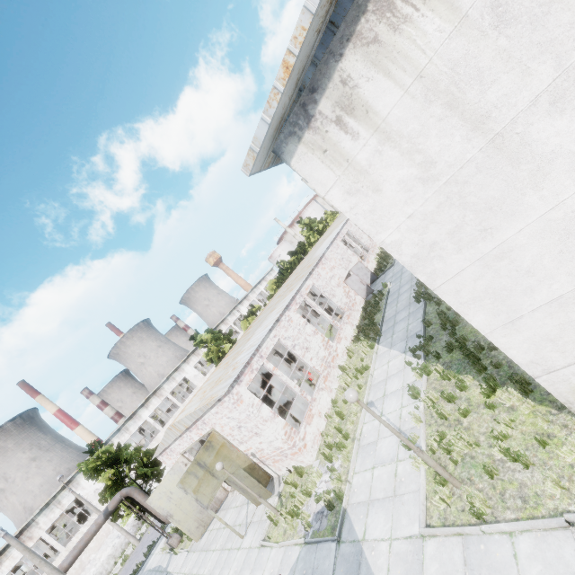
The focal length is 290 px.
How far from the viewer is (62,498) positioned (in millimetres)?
31234

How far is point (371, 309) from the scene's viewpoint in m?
18.9

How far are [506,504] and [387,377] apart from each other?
6796mm

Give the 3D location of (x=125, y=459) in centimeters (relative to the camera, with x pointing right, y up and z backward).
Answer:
(-1247, -1323, -2211)

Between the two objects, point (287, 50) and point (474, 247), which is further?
point (474, 247)

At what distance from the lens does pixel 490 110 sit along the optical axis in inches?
156

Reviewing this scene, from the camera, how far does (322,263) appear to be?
23.2m

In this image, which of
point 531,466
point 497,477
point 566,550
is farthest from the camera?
point 497,477

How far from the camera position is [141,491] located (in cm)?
2009

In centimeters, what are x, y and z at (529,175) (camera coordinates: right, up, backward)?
(349, 161, -414)

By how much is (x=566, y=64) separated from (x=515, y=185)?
1427mm

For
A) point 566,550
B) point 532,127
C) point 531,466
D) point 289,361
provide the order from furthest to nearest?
point 289,361 > point 531,466 > point 566,550 > point 532,127

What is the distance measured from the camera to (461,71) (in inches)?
153

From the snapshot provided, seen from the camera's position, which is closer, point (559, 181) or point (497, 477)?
point (559, 181)

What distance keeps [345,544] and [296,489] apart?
4.38m

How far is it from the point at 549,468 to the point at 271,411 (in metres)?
9.67

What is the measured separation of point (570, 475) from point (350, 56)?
8084 mm

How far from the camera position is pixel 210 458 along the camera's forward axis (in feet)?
45.6

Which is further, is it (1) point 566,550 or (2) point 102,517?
(2) point 102,517

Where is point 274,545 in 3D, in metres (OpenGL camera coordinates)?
(-0.48, -9.55, -10.62)

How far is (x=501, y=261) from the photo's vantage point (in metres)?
4.83

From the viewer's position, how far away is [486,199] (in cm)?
448

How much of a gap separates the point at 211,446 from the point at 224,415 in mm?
2103
